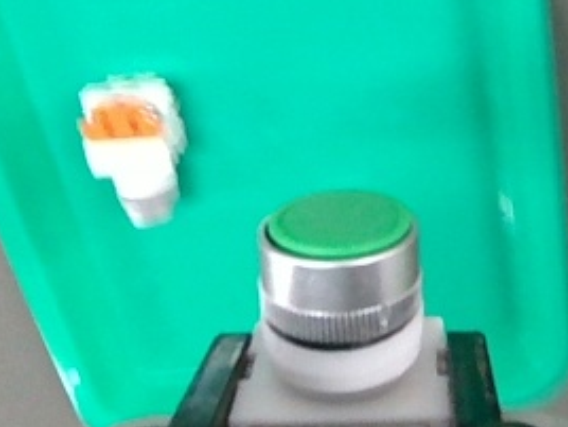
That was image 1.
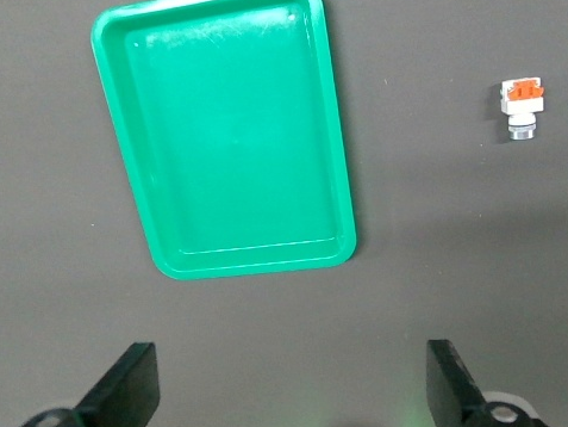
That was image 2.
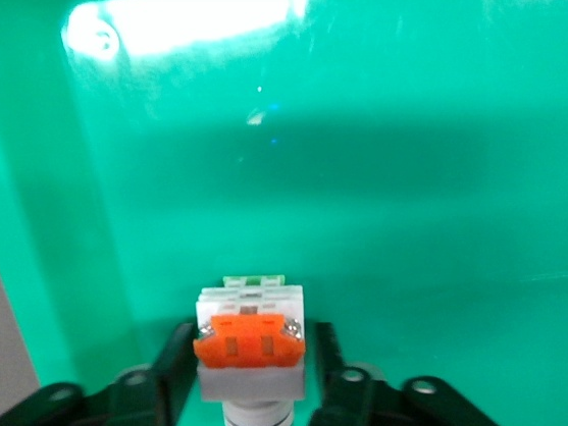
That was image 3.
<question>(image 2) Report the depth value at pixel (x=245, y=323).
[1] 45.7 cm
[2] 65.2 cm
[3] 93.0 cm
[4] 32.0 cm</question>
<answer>2</answer>
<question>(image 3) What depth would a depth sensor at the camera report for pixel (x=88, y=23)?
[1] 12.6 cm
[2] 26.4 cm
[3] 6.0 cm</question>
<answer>1</answer>
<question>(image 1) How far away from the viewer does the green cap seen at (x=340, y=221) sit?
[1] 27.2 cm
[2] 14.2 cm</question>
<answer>2</answer>
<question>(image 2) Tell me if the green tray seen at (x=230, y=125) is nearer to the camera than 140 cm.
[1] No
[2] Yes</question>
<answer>2</answer>
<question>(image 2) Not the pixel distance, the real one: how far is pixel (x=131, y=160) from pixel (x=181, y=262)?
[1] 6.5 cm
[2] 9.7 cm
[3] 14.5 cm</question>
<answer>3</answer>
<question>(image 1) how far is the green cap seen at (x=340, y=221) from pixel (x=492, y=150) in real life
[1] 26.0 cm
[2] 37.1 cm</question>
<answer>1</answer>
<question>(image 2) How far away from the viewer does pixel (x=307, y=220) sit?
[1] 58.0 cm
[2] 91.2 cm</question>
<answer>1</answer>
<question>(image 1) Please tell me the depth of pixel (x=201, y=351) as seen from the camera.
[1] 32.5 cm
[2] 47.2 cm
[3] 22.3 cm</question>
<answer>2</answer>
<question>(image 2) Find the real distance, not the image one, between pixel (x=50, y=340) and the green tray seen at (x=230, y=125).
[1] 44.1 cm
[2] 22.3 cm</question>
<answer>1</answer>
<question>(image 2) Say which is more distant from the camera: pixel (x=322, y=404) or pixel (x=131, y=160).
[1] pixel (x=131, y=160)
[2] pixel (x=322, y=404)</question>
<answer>2</answer>
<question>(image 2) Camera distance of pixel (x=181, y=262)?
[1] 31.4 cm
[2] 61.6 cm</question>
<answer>2</answer>
